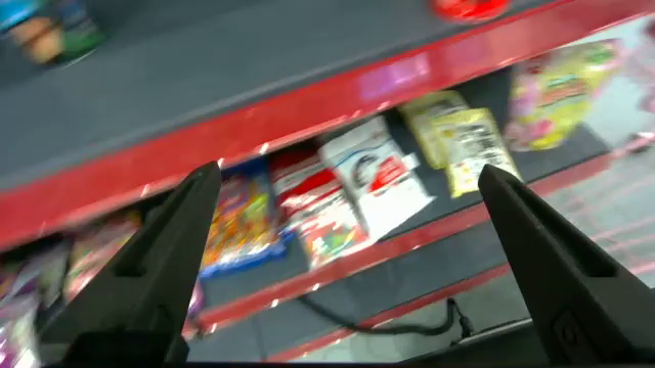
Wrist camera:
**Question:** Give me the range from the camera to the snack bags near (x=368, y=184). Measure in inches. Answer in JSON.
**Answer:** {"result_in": 25.6}

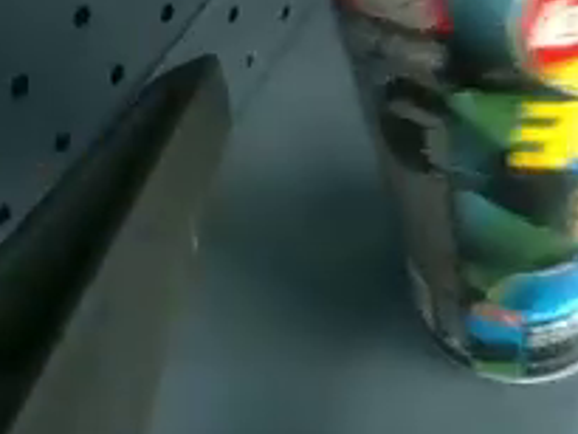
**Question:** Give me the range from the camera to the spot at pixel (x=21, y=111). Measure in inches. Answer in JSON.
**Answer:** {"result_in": 10.5}

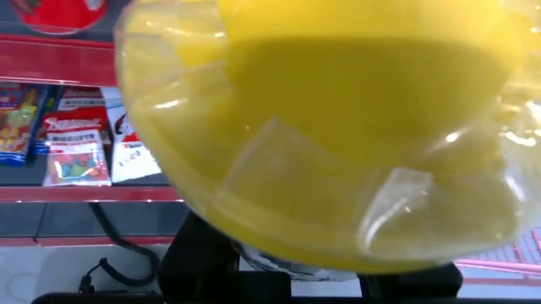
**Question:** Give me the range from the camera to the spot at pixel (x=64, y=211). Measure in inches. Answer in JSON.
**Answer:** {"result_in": 35.9}

